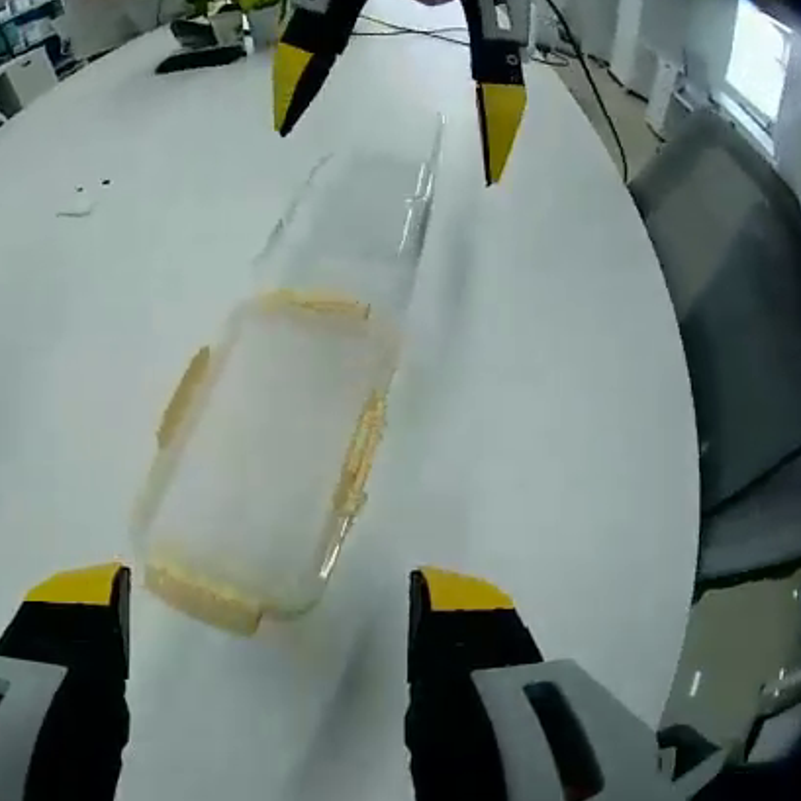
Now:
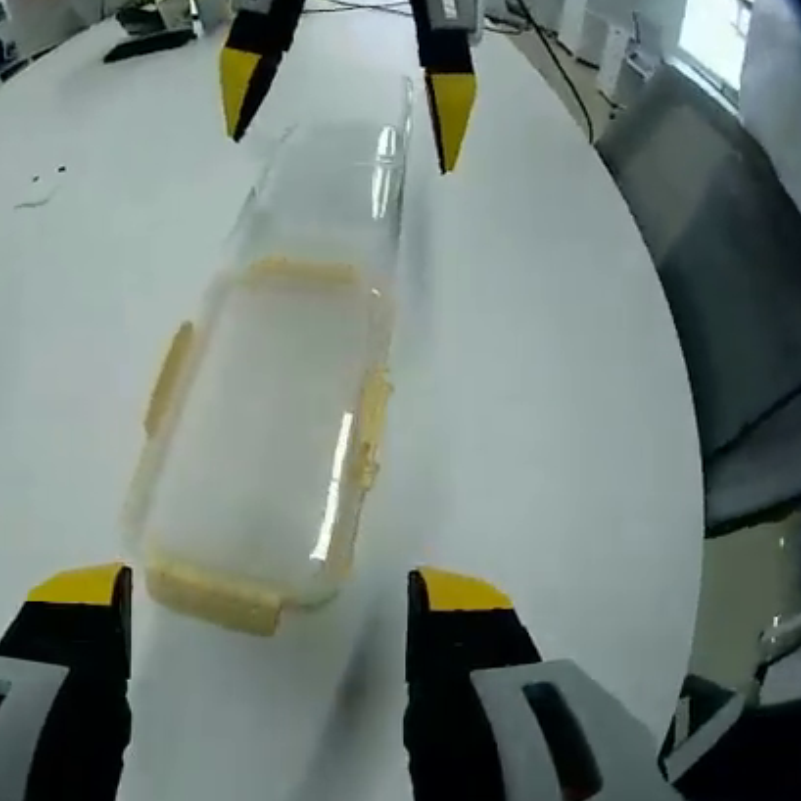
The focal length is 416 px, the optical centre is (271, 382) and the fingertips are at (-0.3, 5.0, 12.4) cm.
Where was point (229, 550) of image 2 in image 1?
[223, 558]
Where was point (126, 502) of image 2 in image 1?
[136, 502]
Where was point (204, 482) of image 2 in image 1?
[207, 493]
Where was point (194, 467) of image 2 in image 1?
[200, 477]
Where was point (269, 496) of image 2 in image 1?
[265, 511]
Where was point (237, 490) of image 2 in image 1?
[236, 503]
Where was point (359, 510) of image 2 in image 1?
[341, 534]
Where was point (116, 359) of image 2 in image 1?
[139, 371]
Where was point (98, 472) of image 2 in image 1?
[114, 472]
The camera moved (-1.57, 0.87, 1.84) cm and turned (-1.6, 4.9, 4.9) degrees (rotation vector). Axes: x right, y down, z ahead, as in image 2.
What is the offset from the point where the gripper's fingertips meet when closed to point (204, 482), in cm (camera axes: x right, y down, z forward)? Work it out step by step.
Match in image 1: (207, 493)
Lens distortion: small
Without the rotation = (207, 493) rotated by (1.6, -4.9, -4.9) degrees = (180, 489)
Disparity in x = 180 − 204 = -24 px
Pixels from centre = 180 − 271 = -91 px
Depth = (focal length × move right − pixels from centre × move ahead) / disparity = (416 × (-1.57) − (-91) × 1.84) / (-24) = (-653.12 − (-167.44)) / (-24) = -485.68 / (-24) = 20.2 cm
Right of the camera ≈ -3.3 cm
Down from the camera ≈ 5.0 cm
From the fingertips = (right, down, depth) − fingertips = (-3.3, 5.0, 20.2) − (-0.3, 5.0, 12.4) = (-3.0, 0.0, 7.8) cm
Would the fingertips close on that exact spot? no
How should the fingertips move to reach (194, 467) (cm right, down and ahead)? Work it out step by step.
Match in image 1: (200, 477)
Lens distortion: small
Without the rotation = (200, 477) rotated by (1.6, -4.9, -4.9) degrees = (171, 474)
Disparity in x = 171 − 194 = -23 px
Pixels from centre = 171 − 271 = -100 px
Depth = (focal length × move right − pixels from centre × move ahead) / disparity = (416 × (-1.57) − (-100) × 1.84) / (-23) = (-653.12 − (-184)) / (-23) = -469.12 / (-23) = 20.4 cm
Right of the camera = (x − centre x) × depth / focal length = (194 − 271) × 20.4 / 416 = -3.8 cm
Down from the camera = (y − centre y) × depth / focal length = (467 − 382) × 20.4 / 416 = 4.2 cm
From the fingertips = (right, down, depth) − fingertips = (-3.8, 4.2, 20.4) − (-0.3, 5.0, 12.4) = (-3.5, -0.8, 8.0) cm
Would the fingertips close on that exact spot? no
